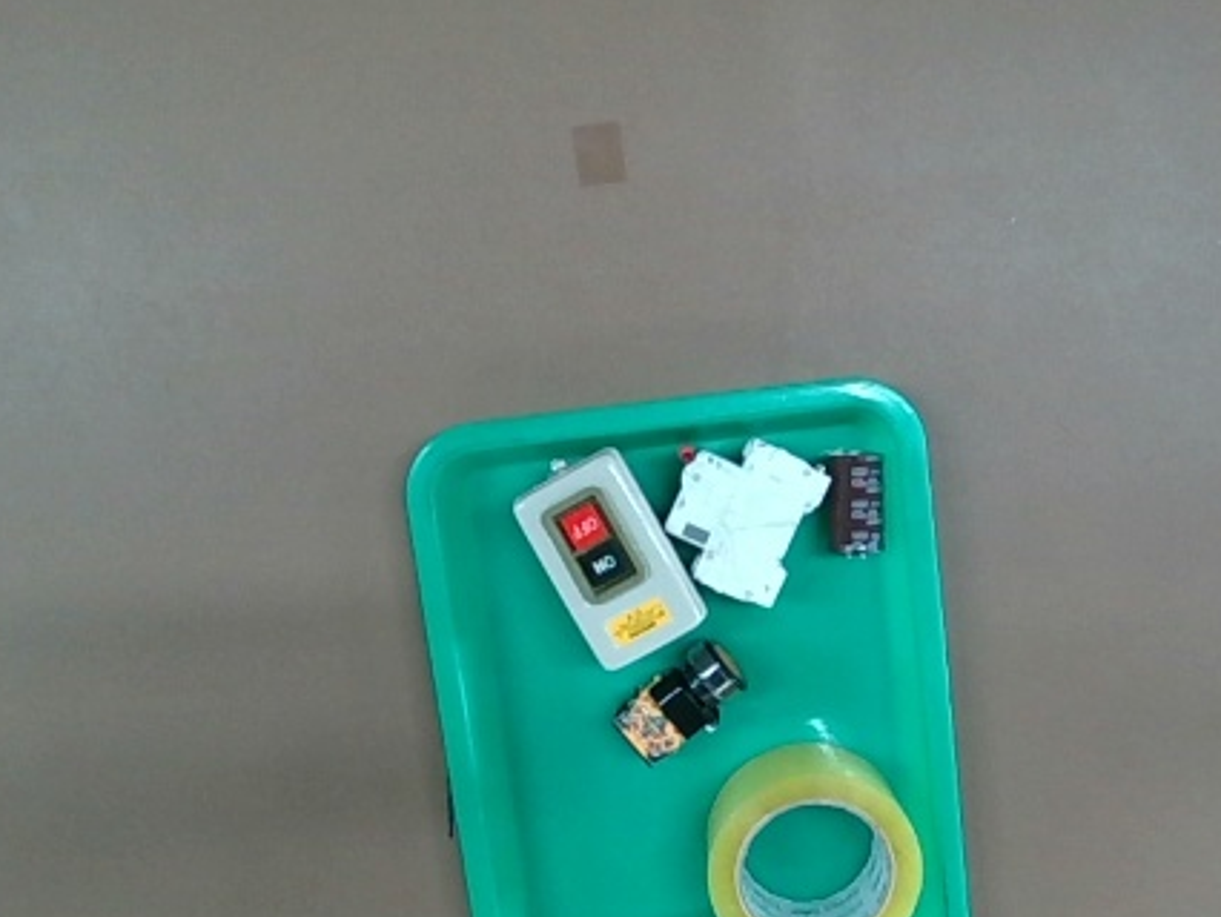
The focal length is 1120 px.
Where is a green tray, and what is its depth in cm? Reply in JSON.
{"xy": [586, 841], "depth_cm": 60.9}
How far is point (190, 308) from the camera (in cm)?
55.3
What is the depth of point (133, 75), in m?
0.536
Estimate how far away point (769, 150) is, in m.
0.551
